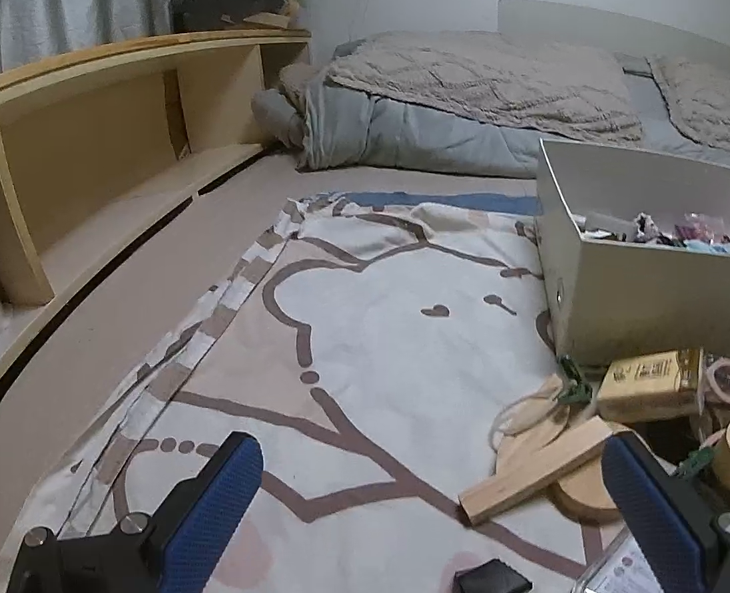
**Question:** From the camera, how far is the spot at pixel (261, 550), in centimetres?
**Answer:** It's about 18.1 centimetres away.

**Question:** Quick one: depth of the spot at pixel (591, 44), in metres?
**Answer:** I'd estimate 0.890 metres.

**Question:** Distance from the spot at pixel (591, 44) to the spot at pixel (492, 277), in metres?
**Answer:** About 1.006 metres, straight-line.

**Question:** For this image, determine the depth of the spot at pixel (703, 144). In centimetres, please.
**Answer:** 63.7 centimetres from the camera.

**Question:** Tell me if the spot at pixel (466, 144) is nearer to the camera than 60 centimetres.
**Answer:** no

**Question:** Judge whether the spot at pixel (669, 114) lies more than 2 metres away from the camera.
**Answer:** no

